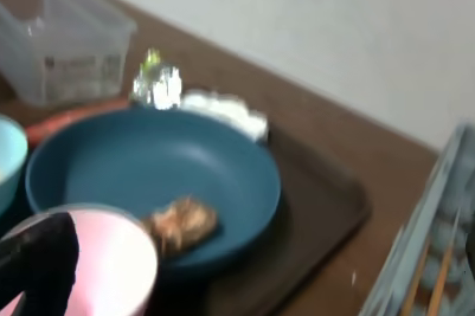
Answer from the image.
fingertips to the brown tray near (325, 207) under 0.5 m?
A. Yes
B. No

A

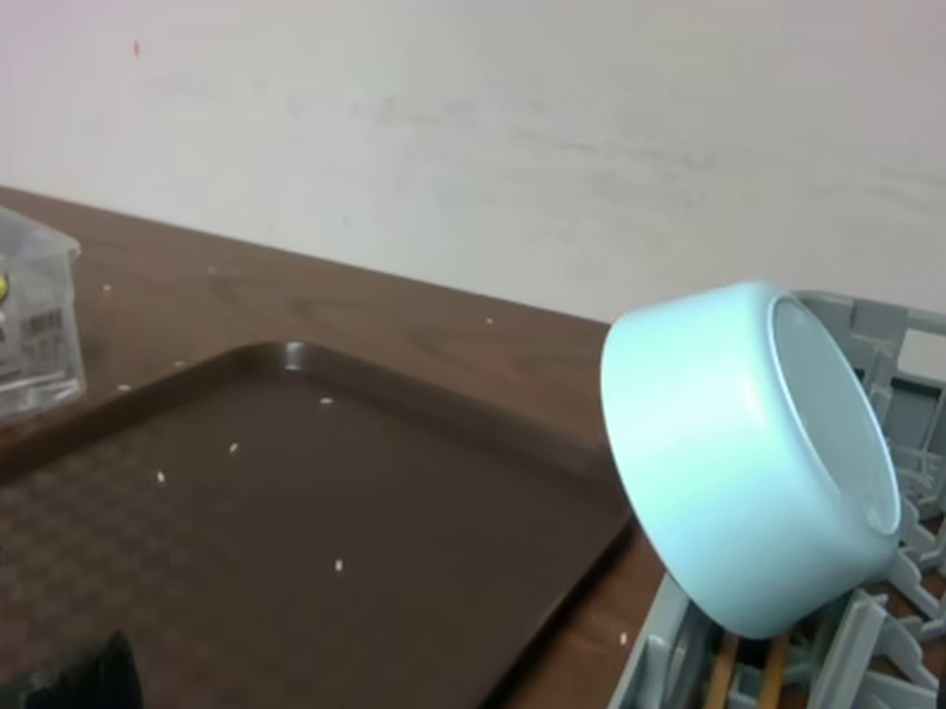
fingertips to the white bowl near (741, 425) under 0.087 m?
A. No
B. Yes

A

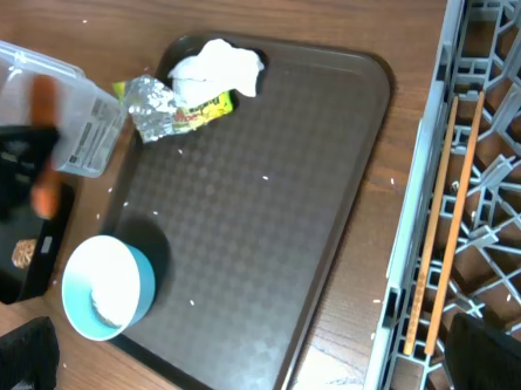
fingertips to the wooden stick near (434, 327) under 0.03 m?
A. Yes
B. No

B

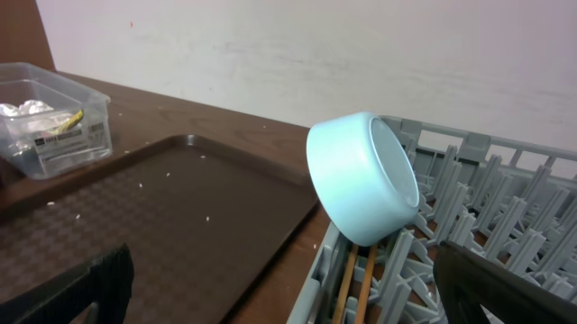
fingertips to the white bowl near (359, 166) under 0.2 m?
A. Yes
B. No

A

